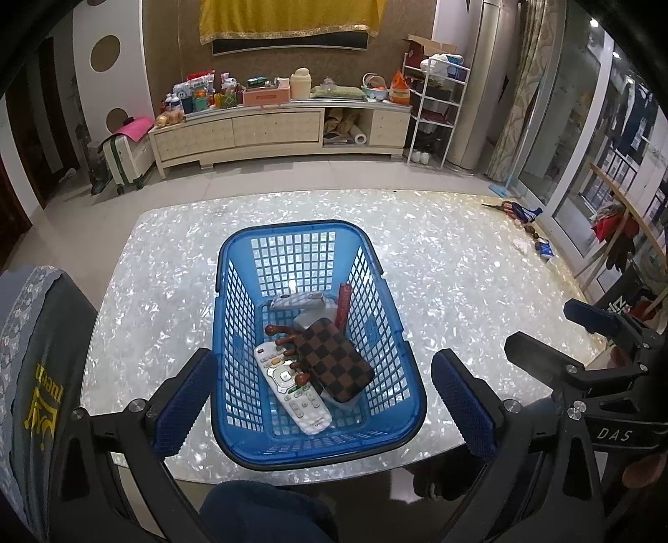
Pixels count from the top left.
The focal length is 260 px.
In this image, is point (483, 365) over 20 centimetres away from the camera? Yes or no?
yes
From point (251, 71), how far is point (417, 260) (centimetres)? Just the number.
182.3
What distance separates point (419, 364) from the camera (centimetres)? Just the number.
36.4
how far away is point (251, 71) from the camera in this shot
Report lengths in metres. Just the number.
1.336
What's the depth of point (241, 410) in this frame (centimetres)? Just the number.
23.6
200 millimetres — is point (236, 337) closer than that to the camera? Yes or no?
no
